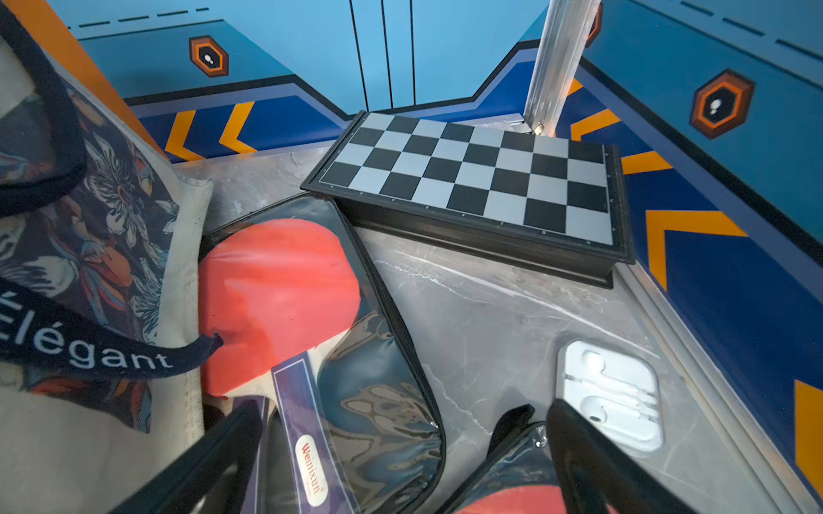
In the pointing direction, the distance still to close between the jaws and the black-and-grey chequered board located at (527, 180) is 9.2 inches.
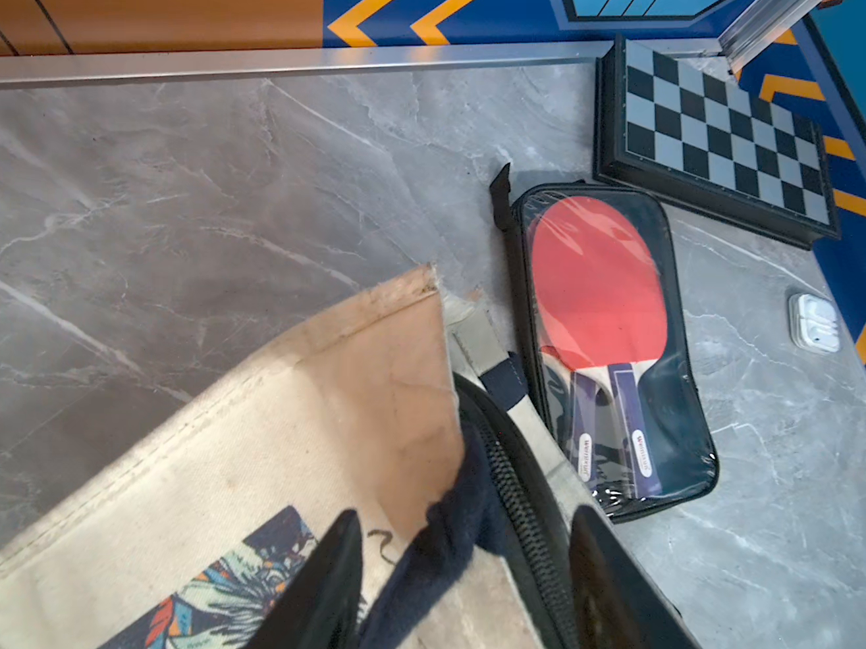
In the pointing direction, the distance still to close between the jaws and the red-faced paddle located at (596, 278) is 12.0 inches.
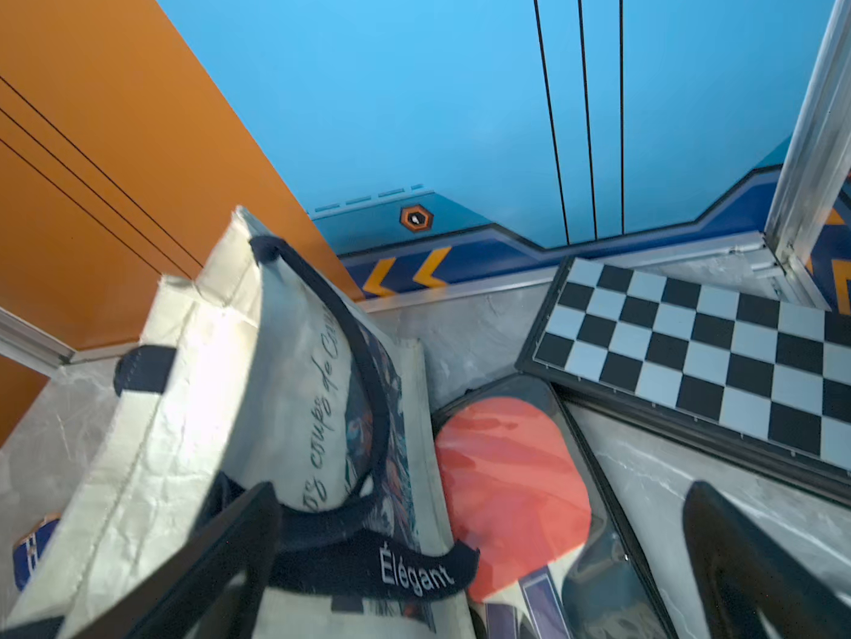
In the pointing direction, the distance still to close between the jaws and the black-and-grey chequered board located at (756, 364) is 9.7 inches.
